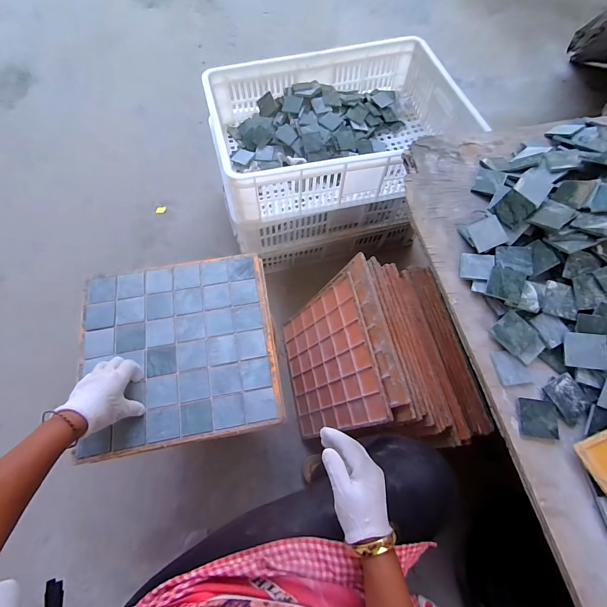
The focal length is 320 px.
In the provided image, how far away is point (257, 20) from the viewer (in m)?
1.547

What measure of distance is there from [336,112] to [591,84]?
143.3cm

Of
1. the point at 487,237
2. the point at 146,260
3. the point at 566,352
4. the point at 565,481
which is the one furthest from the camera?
the point at 146,260

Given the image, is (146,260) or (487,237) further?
(146,260)

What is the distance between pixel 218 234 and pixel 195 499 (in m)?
0.801

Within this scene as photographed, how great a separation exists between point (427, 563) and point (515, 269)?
0.706 metres

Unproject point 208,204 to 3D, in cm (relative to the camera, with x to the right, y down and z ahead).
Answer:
(-34.2, -35.4, 115.0)

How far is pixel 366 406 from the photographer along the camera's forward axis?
64.6 centimetres

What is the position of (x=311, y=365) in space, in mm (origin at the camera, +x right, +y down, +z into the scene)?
(20, 158, 817)

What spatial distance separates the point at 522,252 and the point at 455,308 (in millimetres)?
135

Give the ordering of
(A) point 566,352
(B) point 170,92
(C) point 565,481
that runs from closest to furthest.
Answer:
(C) point 565,481 → (A) point 566,352 → (B) point 170,92

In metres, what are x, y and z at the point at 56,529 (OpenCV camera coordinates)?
(-0.556, 0.508, 0.719)

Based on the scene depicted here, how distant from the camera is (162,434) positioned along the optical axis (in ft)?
1.675

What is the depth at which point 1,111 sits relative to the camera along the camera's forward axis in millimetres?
1169

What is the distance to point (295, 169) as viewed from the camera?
660 millimetres

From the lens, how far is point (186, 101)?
1311 mm

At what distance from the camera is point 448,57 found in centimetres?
150.7

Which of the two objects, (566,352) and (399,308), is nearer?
(566,352)

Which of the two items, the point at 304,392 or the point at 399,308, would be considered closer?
the point at 399,308

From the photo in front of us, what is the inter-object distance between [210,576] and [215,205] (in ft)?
3.462

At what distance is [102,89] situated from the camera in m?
1.285

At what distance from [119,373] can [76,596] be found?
0.590 m

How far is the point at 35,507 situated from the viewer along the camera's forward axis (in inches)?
28.16
